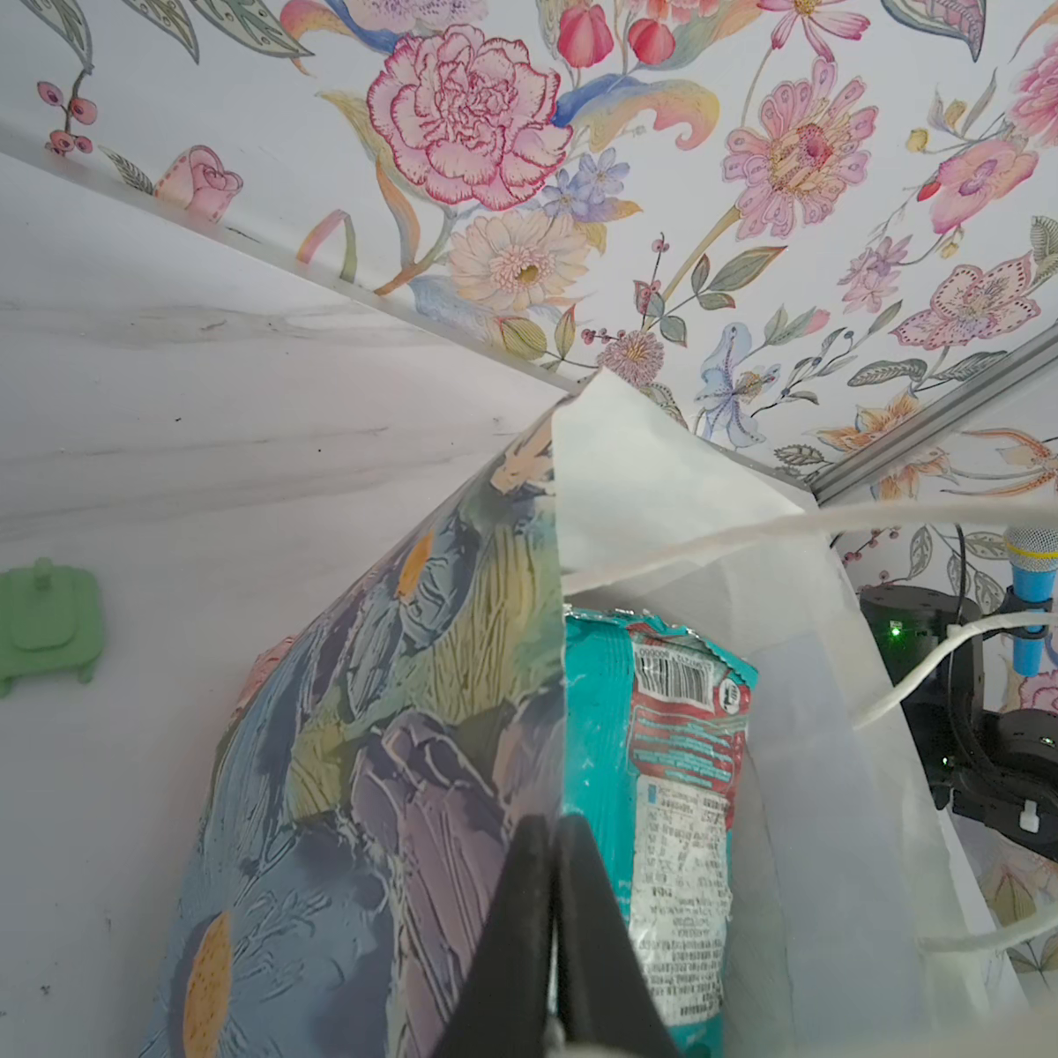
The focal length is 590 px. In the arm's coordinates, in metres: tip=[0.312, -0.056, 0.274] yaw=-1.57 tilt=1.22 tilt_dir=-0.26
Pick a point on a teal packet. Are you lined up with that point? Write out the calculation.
Teal packet: at (659, 692)
Going straight down, the gripper lands at: (468, 884)
Offset right in the picture ≈ 0.077 m
Offset up in the picture ≈ 0.060 m
Picture right, in the arm's axes = (cos(yaw), sin(yaw)) = (cos(-1.57), sin(-1.57)) = (0.001, -1.000)
Picture up, in the arm's axes = (-sin(yaw), cos(yaw)) = (1.000, 0.001)
Move = offset right × picture right + offset up × picture up = 0.077 × (0.001, -1.000) + 0.060 × (1.000, 0.001) = (0.060, -0.077) m
Goal = tip + move = (0.312, -0.056) + (0.060, -0.077) = (0.372, -0.133) m
Length of the move = √(0.060² + (-0.077)²) = 0.098 m
Lined up (within 0.02 m)? 0.098 ≥ 0.02, so no
